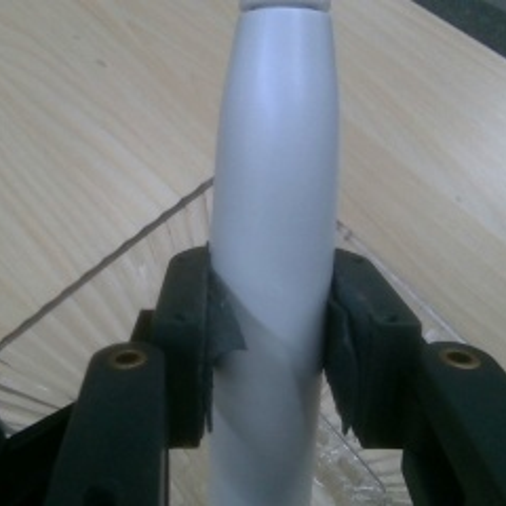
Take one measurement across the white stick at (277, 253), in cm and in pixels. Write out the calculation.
Real size ≈ 2.3 cm
Endpoints: (212, 249), (332, 258)
Apparent size = √((332 − 212)² + (258 − 249)²) = 120 px
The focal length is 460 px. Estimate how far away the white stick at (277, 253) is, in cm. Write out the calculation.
Distance = focal length × real size ÷ apparent size = 460 × 2.3 ÷ 120 = 8.8 cm
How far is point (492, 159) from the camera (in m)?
0.263
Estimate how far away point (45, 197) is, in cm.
25.4
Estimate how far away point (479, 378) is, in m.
0.064
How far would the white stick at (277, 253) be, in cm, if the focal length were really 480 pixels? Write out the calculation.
Distance = focal length × real size ÷ apparent size = 480 × 2.3 ÷ 120 = 9.2 cm
